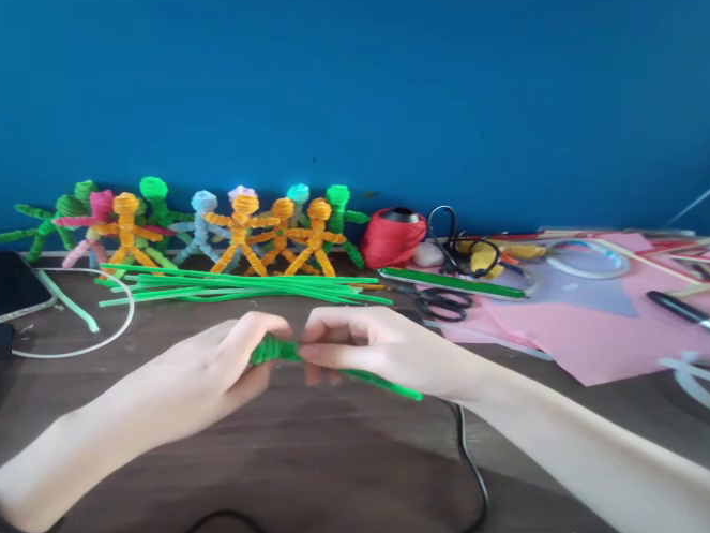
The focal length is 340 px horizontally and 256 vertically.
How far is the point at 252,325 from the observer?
182mm

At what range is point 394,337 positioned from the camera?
0.216m

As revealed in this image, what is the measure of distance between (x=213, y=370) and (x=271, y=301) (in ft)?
0.682

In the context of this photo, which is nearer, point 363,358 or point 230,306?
point 363,358

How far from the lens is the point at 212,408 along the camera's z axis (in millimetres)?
163

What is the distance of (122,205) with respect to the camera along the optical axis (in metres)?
0.313

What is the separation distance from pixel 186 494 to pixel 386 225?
1.232ft

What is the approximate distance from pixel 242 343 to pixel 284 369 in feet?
0.157

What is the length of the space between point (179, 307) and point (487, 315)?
338mm

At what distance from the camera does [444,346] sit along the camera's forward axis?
21.2 cm

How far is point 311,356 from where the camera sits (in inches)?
8.32

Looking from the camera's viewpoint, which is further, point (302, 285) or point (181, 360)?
point (302, 285)

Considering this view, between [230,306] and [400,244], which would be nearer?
[230,306]

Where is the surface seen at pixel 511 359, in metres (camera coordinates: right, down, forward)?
(0.144, 0.121, 0.375)

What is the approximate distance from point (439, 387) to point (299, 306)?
0.670 feet

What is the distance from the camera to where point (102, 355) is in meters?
0.260

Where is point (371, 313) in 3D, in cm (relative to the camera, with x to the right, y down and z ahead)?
(1.0, 4.0, 22.5)

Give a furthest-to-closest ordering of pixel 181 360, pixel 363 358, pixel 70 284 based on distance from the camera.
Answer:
pixel 70 284 → pixel 363 358 → pixel 181 360

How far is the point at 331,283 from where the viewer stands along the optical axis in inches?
16.14

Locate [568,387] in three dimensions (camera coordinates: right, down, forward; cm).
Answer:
(18.4, 14.6, 36.0)

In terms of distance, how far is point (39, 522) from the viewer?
10.9 cm

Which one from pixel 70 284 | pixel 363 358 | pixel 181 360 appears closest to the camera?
pixel 181 360

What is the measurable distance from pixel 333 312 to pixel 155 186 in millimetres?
272
